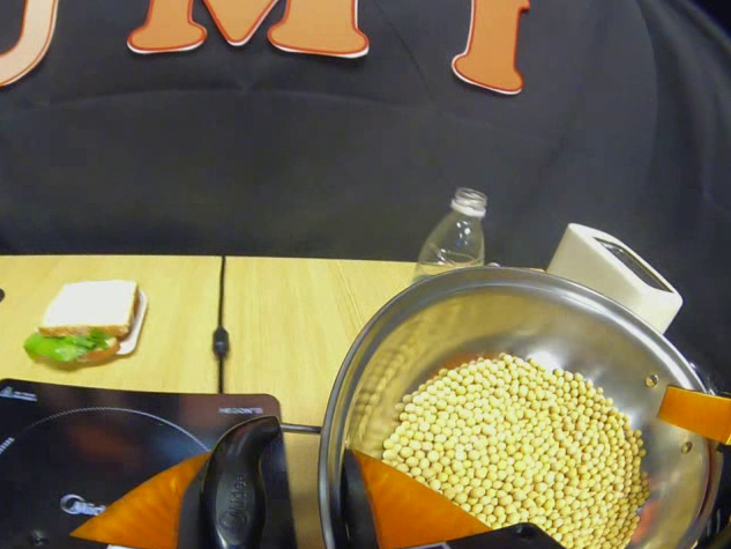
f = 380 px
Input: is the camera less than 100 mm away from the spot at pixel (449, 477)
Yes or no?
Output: no
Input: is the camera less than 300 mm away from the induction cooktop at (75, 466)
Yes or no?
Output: yes
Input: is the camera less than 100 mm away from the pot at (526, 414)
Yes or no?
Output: no
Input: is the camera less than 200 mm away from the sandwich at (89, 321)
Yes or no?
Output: no
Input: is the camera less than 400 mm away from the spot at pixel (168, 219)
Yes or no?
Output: no
